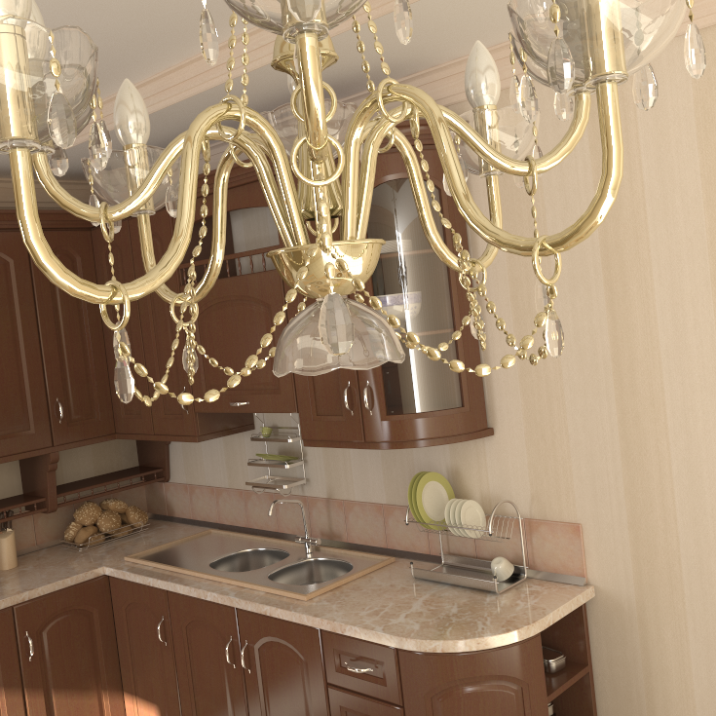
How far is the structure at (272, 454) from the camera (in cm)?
350.8
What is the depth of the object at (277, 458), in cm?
346.7
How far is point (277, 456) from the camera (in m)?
3.442
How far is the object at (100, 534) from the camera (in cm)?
393.0
